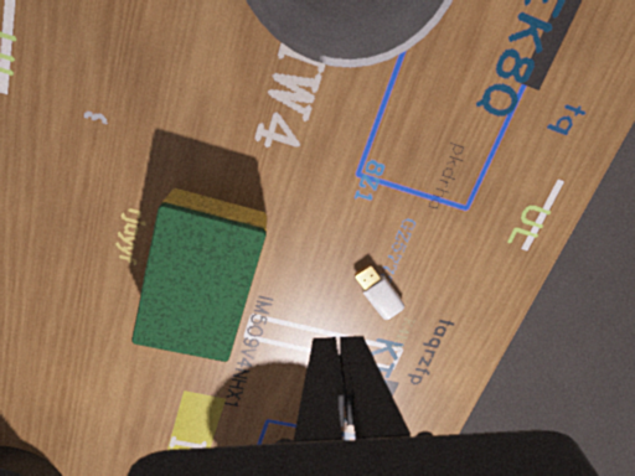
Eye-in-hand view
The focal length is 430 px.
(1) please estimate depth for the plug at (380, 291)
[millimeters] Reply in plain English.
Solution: Looking through the camera, the plug at (380, 291) is about 273 millimeters away.
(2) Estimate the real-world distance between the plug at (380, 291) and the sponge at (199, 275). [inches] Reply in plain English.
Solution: The vector from the plug at (380, 291) to the sponge at (199, 275) has a length of 4.4 inches.
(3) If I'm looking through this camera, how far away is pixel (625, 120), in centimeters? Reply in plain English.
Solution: Pixel (625, 120) appears at a camera distance of 25.6 centimeters.
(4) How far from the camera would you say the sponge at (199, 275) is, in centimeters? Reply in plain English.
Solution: In this image, the depth of the sponge at (199, 275) is roughly 23.1 centimeters.
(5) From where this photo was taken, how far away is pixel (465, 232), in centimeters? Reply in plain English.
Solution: The range from the camera to pixel (465, 232) is 27.3 centimeters.
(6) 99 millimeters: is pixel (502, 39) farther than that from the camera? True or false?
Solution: true
